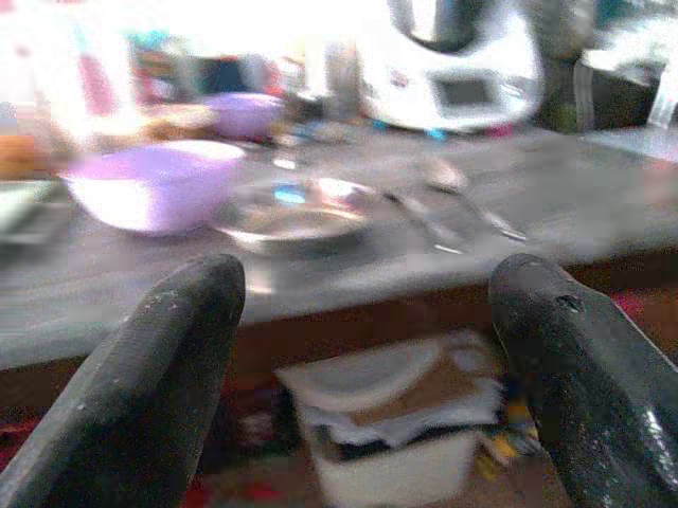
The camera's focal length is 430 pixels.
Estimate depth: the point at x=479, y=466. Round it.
36 inches
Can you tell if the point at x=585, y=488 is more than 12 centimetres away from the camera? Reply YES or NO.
NO
